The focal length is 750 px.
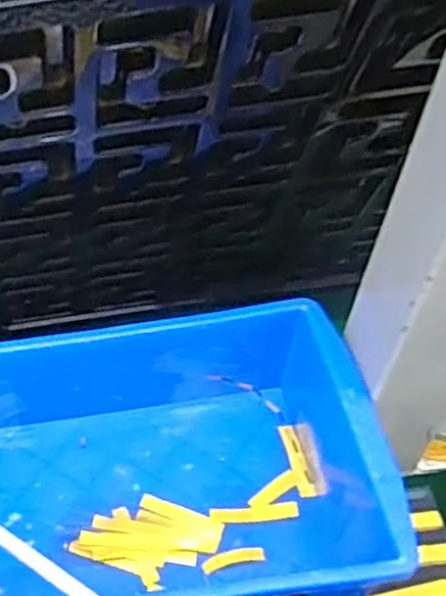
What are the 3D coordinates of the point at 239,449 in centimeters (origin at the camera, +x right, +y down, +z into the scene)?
(0.8, 7.3, 36.4)

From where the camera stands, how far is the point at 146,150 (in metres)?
0.291

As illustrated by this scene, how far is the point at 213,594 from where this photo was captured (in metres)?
0.266

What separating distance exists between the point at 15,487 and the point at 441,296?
0.664 ft

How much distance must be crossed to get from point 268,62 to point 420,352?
0.120 m

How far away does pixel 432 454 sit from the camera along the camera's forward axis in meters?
0.381

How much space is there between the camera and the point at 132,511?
1.101 feet

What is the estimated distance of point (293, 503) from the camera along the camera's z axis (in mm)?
342

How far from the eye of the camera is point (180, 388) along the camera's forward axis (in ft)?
1.211

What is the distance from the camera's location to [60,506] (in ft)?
1.100

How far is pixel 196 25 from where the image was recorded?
24.4 cm

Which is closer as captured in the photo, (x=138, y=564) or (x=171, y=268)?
(x=138, y=564)

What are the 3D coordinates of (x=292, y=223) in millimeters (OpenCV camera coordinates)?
(31, -33, 376)

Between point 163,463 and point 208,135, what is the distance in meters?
0.153

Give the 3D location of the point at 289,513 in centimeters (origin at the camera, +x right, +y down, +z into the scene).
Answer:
(3.0, 9.8, 34.0)

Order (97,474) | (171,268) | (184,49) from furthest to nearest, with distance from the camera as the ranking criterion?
(171,268)
(97,474)
(184,49)

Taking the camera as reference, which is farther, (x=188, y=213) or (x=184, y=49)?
(x=188, y=213)

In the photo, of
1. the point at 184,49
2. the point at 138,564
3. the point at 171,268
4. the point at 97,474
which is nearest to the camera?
the point at 184,49

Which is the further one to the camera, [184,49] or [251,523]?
[251,523]

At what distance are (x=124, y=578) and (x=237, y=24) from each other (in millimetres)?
218

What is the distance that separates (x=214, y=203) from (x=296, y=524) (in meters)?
0.147

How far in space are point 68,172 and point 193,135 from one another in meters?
0.049

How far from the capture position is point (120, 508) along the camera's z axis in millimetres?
335
